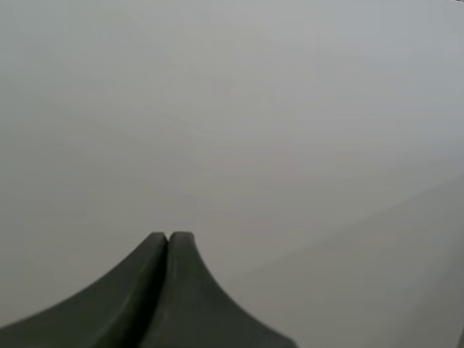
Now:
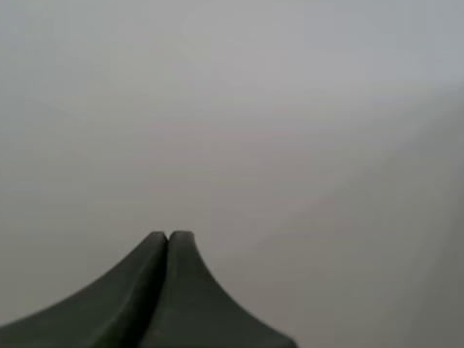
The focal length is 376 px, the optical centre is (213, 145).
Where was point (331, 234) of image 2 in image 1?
[299, 294]
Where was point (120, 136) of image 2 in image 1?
[71, 164]
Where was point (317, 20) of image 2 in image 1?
[328, 51]
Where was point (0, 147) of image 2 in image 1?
out of view
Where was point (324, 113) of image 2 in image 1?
[315, 165]
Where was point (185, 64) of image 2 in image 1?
[156, 85]
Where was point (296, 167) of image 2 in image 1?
[273, 221]
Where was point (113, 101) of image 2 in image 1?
[65, 120]
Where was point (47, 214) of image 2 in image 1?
out of view
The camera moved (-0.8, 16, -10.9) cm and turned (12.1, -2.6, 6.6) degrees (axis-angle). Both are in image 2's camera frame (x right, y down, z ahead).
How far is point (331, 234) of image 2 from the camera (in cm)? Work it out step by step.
Match in image 1: (299, 294)
Lens distortion: small
With the camera's turn undone = (299, 294) rotated by (-12.1, 2.6, -6.6) degrees = (352, 385)
Disparity in y = 385 - 234 = 151 px
Pixels from centre = 385 - 145 = 240 px
Depth = (focal length × move down - pixels from centre × move ahead) / disparity = (376 × 16 - 240 × (-10.9)) / 151 = (6016 - (-2616)) / 151 = 8632 / 151 = 57.2 cm
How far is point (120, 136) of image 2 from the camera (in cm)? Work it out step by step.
Match in image 1: (71, 164)
Lens distortion: small
With the camera's turn undone = (71, 164) rotated by (-12.1, 2.6, -6.6) degrees = (93, 260)
Disparity in y = 260 - 136 = 124 px
Pixels from centre = 260 - 145 = 115 px
Depth = (focal length × move down - pixels from centre × move ahead) / disparity = (376 × 16 - 115 × (-10.9)) / 124 = (6016 - (-1253.5)) / 124 = 7269.5 / 124 = 58.6 cm
